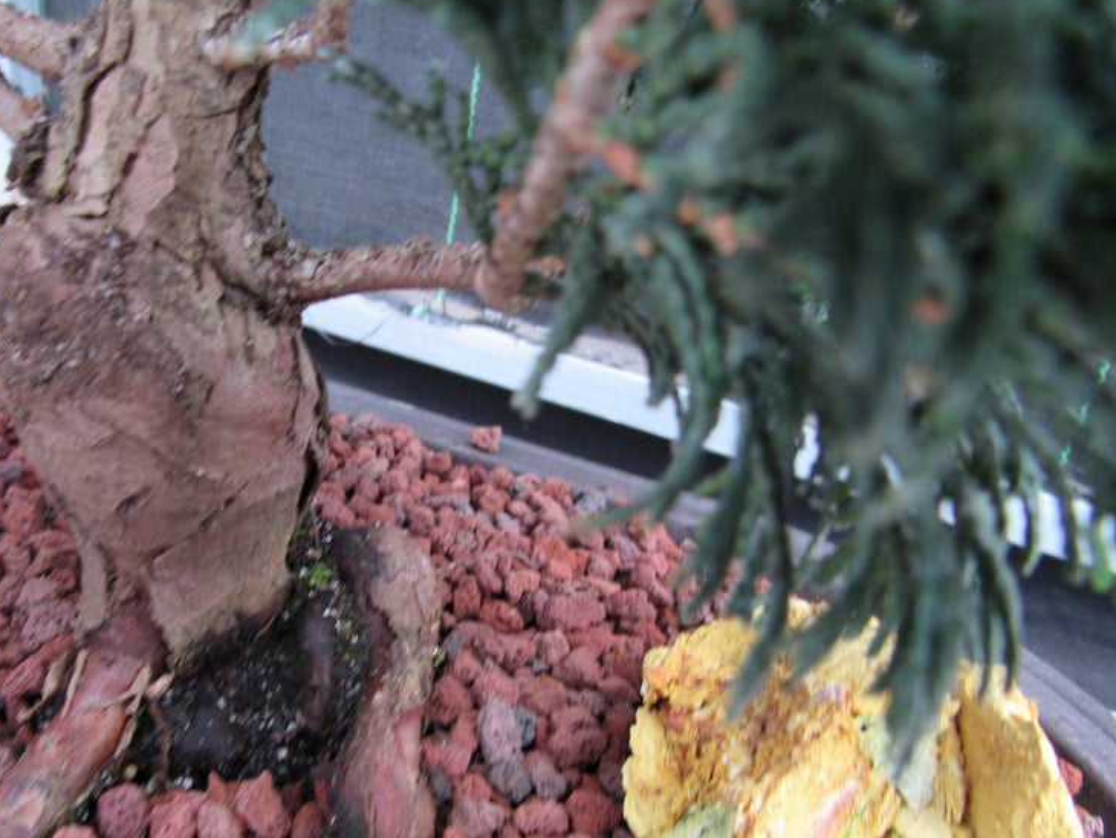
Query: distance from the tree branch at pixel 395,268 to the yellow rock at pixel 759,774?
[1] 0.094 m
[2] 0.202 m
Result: [1] 0.094 m
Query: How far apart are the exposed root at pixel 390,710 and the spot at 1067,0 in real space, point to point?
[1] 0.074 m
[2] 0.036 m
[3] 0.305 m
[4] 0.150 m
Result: [4] 0.150 m
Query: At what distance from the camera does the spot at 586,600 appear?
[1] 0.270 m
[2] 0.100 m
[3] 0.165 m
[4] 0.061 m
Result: [1] 0.270 m
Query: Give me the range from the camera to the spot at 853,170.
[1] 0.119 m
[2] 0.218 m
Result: [1] 0.119 m
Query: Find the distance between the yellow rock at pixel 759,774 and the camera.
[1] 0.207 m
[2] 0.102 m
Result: [1] 0.207 m
